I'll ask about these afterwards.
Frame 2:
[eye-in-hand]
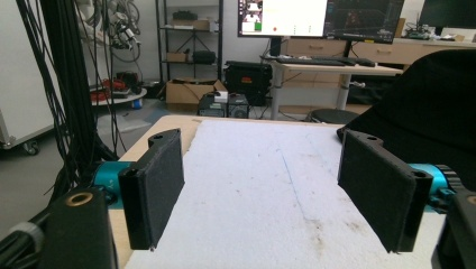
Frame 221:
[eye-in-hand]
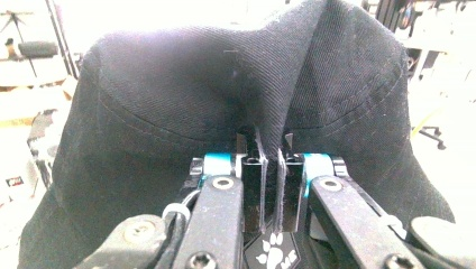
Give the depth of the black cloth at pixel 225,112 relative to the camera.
0.09 m

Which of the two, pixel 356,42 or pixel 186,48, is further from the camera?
pixel 356,42

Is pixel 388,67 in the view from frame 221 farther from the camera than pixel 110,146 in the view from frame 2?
no

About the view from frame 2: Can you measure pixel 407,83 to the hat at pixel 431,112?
0.05 m

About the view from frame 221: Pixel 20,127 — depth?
1.87 m

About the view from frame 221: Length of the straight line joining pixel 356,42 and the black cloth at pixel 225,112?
0.07 m

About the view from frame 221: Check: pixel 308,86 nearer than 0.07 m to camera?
no

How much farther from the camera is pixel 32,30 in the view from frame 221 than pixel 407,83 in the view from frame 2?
2.00 m

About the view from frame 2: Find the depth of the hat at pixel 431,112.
0.31 m

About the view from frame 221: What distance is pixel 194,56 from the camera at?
0.09 m

